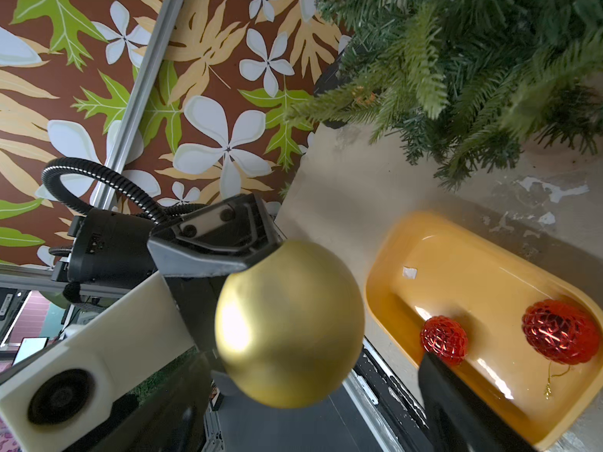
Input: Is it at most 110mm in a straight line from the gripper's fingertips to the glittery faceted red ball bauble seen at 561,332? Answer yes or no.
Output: No.
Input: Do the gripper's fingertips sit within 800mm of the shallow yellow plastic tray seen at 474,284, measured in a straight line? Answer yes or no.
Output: Yes.
